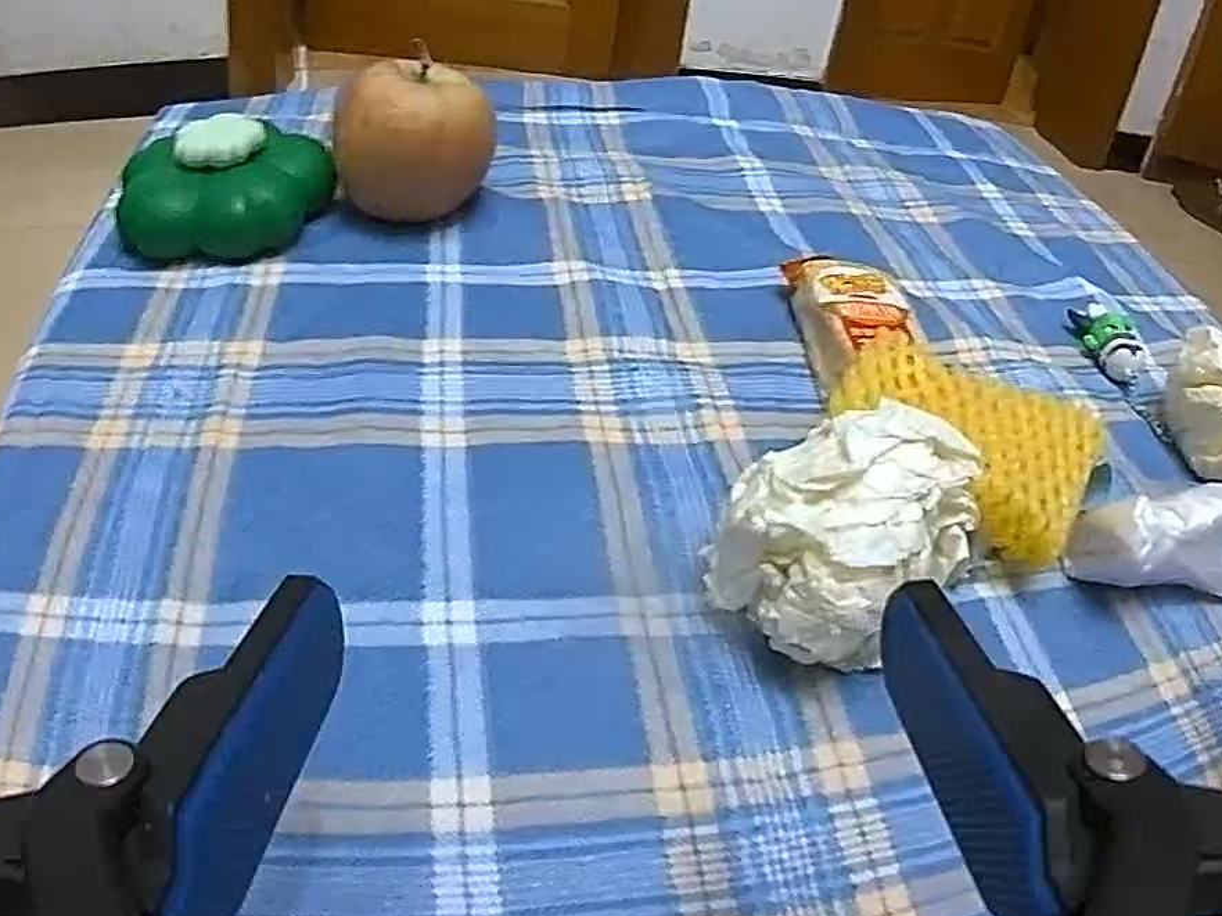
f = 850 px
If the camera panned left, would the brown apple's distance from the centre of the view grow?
no

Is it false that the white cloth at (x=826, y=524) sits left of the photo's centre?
yes

